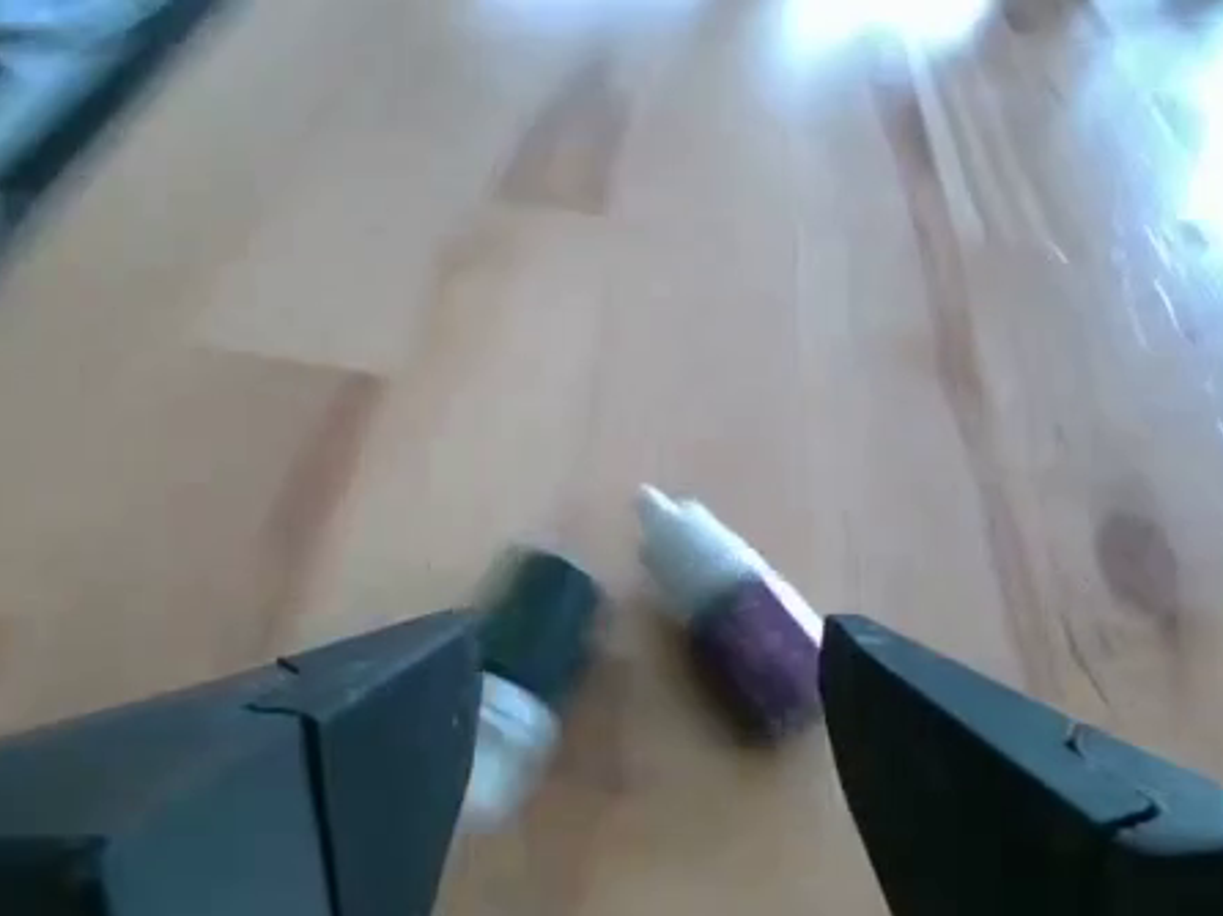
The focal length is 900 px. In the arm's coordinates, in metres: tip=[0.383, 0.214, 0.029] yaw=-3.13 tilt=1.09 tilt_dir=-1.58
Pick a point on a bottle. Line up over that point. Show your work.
Bottle: at (755, 626)
Where the gripper would land: (634, 785)
Gap right in the picture ≈ 0.018 m
Gap up in the picture ≈ 0.020 m
Picture right, in the arm's axes = (cos(yaw), sin(yaw)) = (cos(-3.13), sin(-3.13)) = (-1.000, -0.012)
Picture up, in the arm's axes = (-sin(yaw), cos(yaw)) = (0.012, -1.000)
Move = gap right × picture right + gap up × picture up = 0.018 × (-1.000, -0.012) + 0.020 × (0.012, -1.000) = (-0.018, -0.020) m
Goal = tip + move = (0.383, 0.214) + (-0.018, -0.020) = (0.365, 0.194) m
Length of the move = √((-0.018)² + (-0.020)²) = 0.027 m
Already lined up (within 0.02 m)? 0.027 ≥ 0.02, so no
